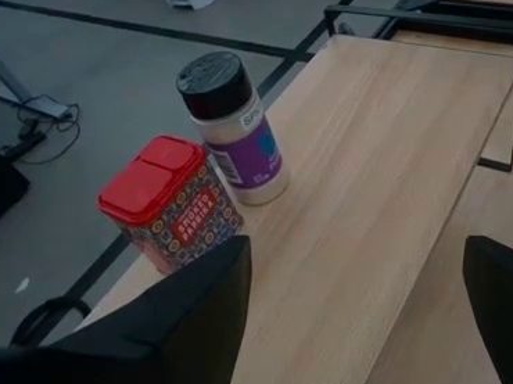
<question>How far forward of the tool tip is the purple-labelled jar, along the tool axis?
a: 12.9 centimetres
b: 19.3 centimetres
c: 28.7 centimetres
d: 8.7 centimetres</question>
<answer>b</answer>
<question>Looking at the image, how far left or right of the fingertips is the red tin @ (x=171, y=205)?
a: left: 10.1 centimetres
b: right: 10.1 centimetres</question>
<answer>a</answer>
<question>Where's the purple-labelled jar relative to the claw, left or right?
a: right
b: left</question>
<answer>b</answer>
<question>how much further forward from the jaw tips to the red tin
a: 8.0 centimetres
b: 30.4 centimetres
c: 15.6 centimetres</question>
<answer>c</answer>
